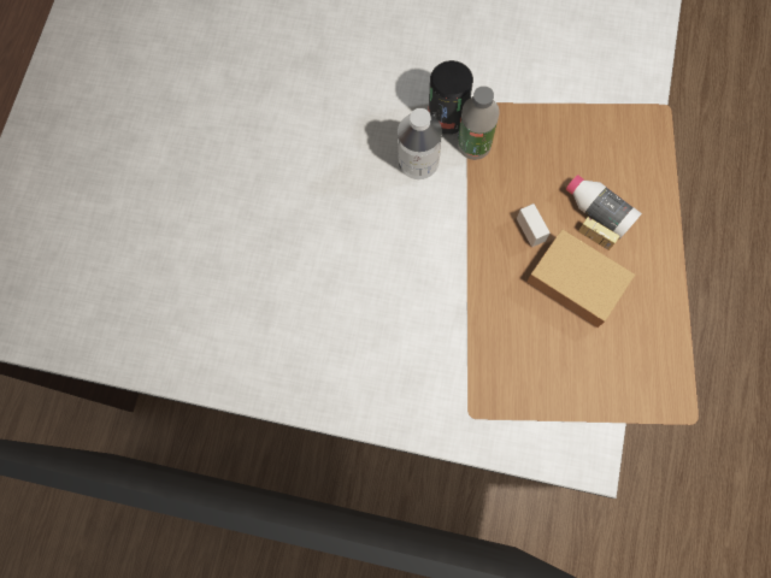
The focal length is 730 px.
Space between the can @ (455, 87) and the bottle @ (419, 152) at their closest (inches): 1.0
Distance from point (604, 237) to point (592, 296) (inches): 4.0
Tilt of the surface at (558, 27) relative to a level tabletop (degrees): 0
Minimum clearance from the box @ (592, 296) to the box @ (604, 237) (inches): 1.1
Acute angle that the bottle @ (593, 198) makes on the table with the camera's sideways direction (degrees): 42
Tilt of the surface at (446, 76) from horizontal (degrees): 0
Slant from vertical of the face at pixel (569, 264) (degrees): 90
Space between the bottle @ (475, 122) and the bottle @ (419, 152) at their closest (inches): 1.4
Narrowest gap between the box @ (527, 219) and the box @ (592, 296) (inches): 0.5
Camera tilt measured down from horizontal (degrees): 74
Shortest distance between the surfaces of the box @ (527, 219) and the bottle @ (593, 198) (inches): 2.5
